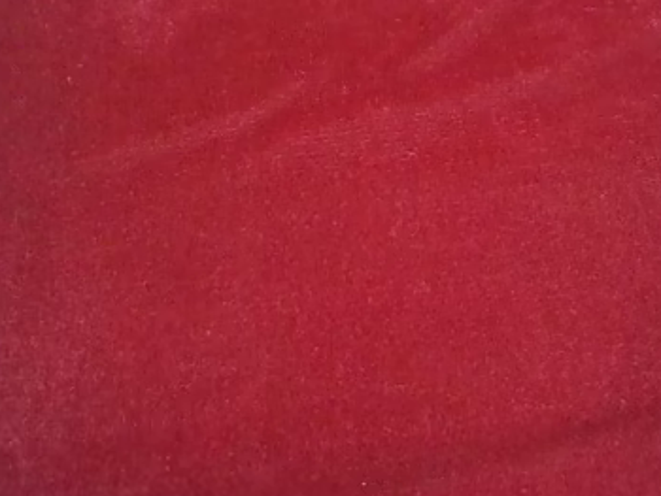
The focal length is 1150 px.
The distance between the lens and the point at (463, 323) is 39.8 centimetres.
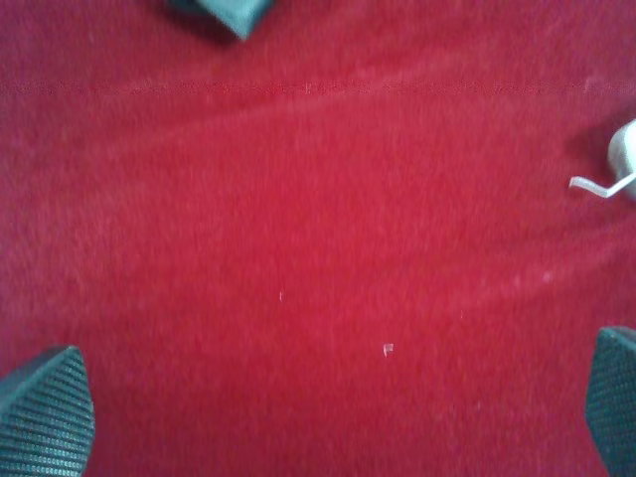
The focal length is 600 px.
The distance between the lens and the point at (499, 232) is 36.1 centimetres.
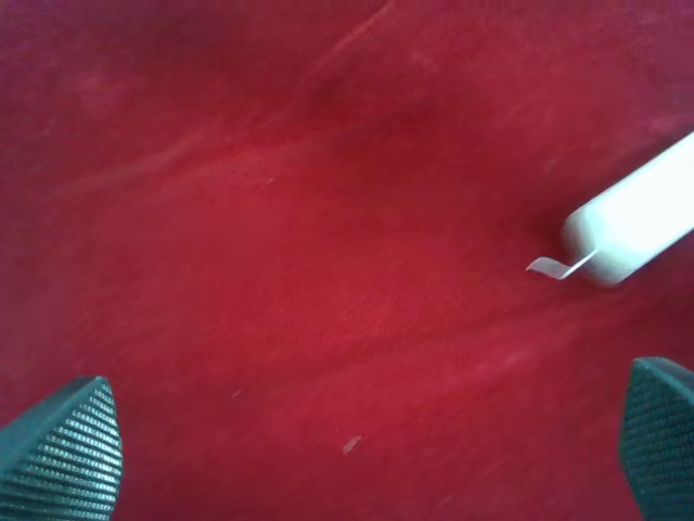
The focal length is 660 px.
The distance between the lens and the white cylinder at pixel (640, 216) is 40.0 centimetres.
